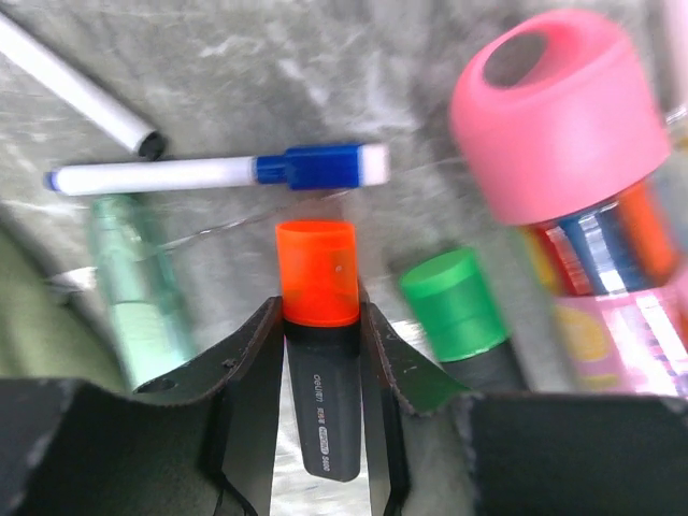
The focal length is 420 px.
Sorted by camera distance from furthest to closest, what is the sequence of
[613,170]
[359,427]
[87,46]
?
[359,427] > [87,46] > [613,170]

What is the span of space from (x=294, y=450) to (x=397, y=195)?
119mm

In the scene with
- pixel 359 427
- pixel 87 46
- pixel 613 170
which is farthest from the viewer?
pixel 359 427

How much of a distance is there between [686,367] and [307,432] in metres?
0.116

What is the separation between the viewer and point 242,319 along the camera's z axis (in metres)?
0.160

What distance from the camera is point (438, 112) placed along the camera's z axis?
0.127 m

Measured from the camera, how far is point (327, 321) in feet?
0.438

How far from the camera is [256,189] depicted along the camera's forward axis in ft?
0.463

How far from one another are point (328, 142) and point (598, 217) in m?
0.079

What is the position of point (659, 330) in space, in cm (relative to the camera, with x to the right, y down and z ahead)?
(7.6, 1.7, 10.0)

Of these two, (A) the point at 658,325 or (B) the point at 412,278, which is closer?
(A) the point at 658,325

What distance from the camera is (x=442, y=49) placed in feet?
0.398

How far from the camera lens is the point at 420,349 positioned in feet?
0.516

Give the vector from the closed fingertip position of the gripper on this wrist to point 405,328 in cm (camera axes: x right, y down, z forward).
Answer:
(2.9, 0.7, 0.5)

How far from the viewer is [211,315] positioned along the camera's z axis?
0.526 ft

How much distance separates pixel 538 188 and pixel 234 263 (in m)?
0.102

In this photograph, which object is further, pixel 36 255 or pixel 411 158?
pixel 36 255

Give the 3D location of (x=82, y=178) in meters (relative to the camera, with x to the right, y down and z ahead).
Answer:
(-0.085, -0.027, 0.137)

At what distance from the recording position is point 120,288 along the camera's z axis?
14.5cm

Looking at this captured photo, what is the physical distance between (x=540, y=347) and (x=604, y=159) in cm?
8.5

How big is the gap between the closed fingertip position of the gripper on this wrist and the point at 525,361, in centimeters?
7.6

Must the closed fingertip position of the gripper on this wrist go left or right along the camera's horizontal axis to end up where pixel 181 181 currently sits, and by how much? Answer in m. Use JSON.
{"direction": "left", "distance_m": 0.046}

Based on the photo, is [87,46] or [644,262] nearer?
[644,262]

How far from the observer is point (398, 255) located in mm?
145

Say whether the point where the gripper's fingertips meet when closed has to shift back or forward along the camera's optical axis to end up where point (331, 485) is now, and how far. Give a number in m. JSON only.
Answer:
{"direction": "forward", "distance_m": 0.037}

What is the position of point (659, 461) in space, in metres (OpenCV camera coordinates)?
(0.023, 0.015, 0.031)

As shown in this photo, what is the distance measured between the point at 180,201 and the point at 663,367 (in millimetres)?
149
